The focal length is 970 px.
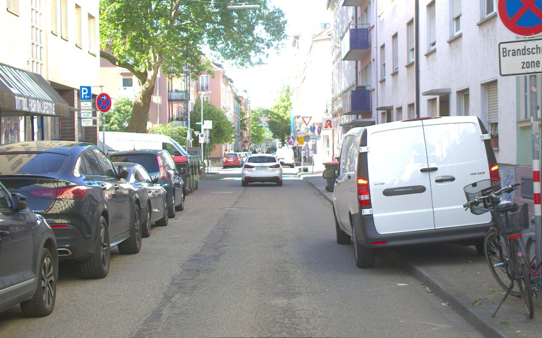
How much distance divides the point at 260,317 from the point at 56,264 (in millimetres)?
1981

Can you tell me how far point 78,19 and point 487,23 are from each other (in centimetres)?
1625

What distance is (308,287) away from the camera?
1095 centimetres

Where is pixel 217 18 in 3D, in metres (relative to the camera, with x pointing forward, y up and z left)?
(56.18, 8.50, 2.99)

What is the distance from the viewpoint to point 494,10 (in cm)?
2134

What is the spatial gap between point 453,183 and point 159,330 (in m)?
4.96

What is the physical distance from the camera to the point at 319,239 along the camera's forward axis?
16.9 m

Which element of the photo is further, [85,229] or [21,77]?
[21,77]

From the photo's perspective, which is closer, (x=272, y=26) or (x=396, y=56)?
(x=396, y=56)

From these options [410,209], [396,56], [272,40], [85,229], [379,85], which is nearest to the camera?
[85,229]

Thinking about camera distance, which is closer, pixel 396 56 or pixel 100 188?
pixel 100 188

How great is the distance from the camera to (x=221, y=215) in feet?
74.9

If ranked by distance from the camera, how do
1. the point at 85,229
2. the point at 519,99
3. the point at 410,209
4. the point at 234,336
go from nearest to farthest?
the point at 234,336 < the point at 85,229 < the point at 410,209 < the point at 519,99

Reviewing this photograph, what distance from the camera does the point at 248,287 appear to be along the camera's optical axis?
10.8m

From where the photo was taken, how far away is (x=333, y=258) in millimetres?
14048

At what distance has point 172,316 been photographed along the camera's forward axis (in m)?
8.98

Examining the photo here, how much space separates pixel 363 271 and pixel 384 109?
29728 mm

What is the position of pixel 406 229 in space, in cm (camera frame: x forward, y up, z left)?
(1193, -78, -170)

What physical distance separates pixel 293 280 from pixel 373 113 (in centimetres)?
3643

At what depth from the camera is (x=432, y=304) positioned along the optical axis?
382 inches

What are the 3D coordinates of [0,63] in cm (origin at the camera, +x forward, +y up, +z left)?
(2229, 234, 618)

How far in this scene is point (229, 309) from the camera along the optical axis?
9.25m

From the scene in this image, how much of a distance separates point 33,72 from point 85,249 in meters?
15.1
